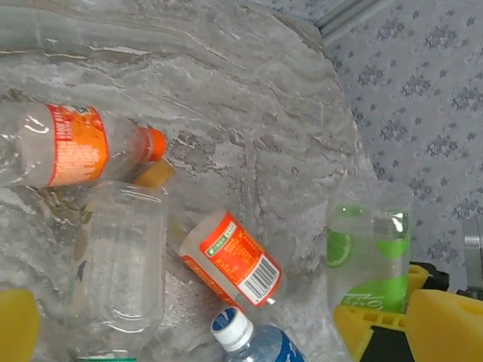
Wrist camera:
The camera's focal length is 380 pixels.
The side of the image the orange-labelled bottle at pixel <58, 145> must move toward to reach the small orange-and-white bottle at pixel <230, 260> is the right.
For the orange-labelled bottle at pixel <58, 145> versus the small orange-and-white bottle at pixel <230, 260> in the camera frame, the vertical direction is up.
